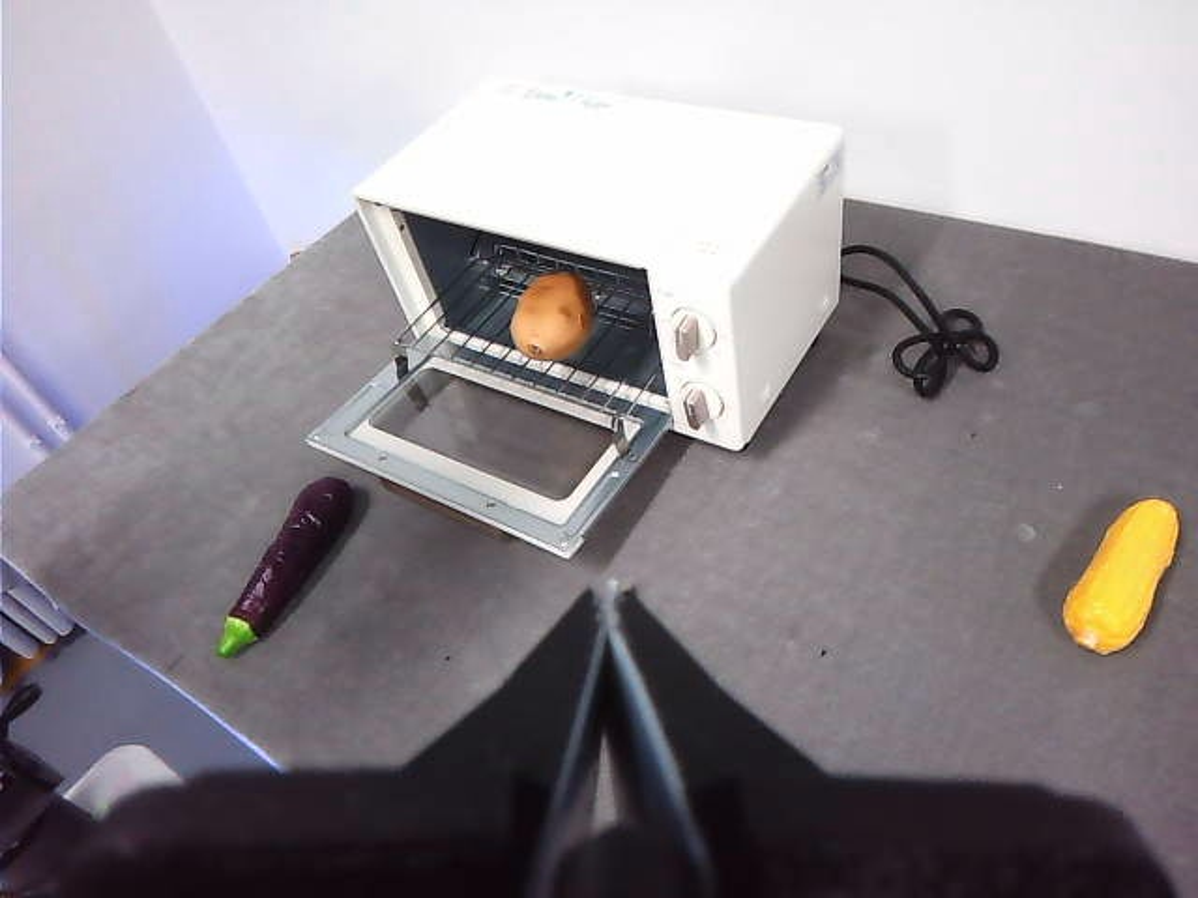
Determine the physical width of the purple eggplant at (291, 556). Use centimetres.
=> Around 4.2 cm
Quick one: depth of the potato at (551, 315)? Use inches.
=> Around 26.6 in
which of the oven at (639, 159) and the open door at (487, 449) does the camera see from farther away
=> The open door
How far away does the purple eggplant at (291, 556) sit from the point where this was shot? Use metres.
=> Around 0.690 m
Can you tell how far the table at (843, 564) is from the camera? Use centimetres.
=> Around 64.2 cm
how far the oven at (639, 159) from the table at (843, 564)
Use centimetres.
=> Around 35.7 cm
